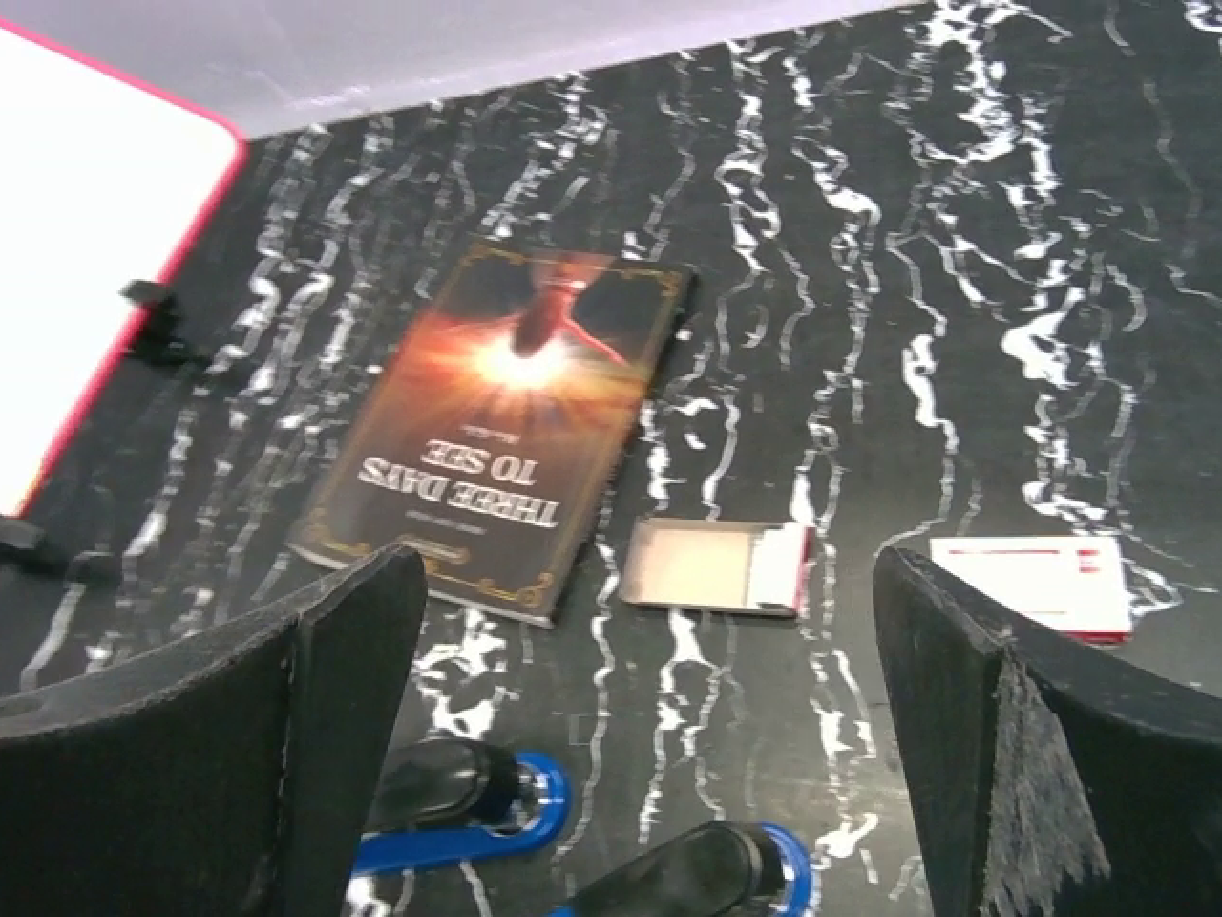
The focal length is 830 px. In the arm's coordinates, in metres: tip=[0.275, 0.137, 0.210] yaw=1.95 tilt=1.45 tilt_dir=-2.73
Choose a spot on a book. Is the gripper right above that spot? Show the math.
Book: at (491, 428)
Going straight down, the gripper lands at: (809, 787)
Offset right in the picture ≈ -0.144 m
Offset up in the picture ≈ 0.182 m
Picture right, in the arm's axes = (cos(yaw), sin(yaw)) = (cos(1.95), sin(1.95)) = (-0.370, 0.929)
Picture up, in the arm's axes = (-sin(yaw), cos(yaw)) = (-0.929, -0.370)
Move = offset right × picture right + offset up × picture up = -0.144 × (-0.370, 0.929) + 0.182 × (-0.929, -0.370) = (-0.116, -0.201) m
Goal = tip + move = (0.275, 0.137) + (-0.116, -0.201) = (0.159, -0.064) m
Distance to move = √((-0.116)² + (-0.201)²) = 0.232 m
Lined up (within 0.02 m)? 0.232 ≥ 0.02, so no
